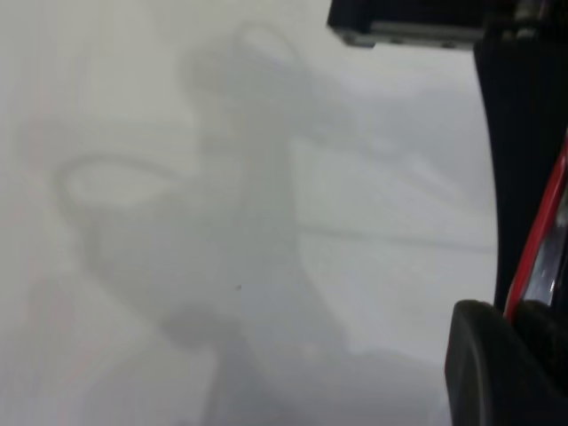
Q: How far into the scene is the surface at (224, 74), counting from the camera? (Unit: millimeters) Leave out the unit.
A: 323
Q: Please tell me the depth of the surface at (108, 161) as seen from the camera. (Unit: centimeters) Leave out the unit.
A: 28.9
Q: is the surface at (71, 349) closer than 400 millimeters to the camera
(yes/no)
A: yes
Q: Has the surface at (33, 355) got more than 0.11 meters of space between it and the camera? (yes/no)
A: yes
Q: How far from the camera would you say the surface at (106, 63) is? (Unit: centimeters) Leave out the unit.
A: 31.4
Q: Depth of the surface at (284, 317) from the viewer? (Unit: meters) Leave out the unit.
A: 0.271
